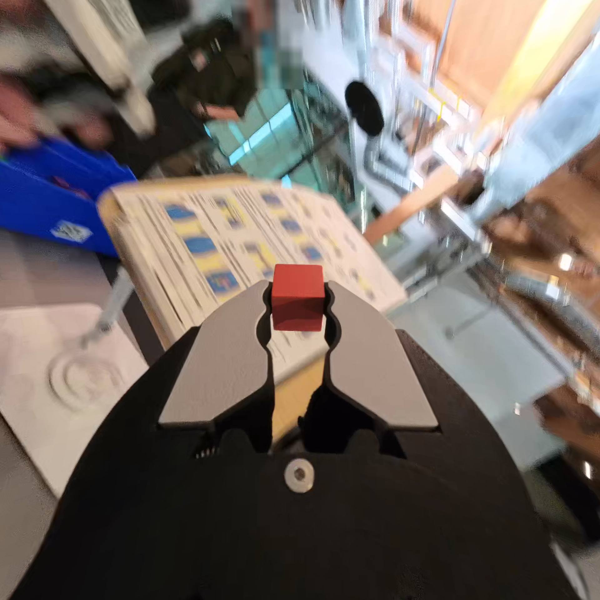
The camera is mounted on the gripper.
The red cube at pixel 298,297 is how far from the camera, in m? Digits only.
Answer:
0.116
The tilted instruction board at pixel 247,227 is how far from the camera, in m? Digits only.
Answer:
0.346
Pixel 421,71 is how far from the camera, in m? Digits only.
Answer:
2.569
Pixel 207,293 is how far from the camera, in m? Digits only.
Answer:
0.272
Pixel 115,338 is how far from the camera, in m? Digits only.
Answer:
0.375
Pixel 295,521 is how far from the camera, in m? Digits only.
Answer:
0.043
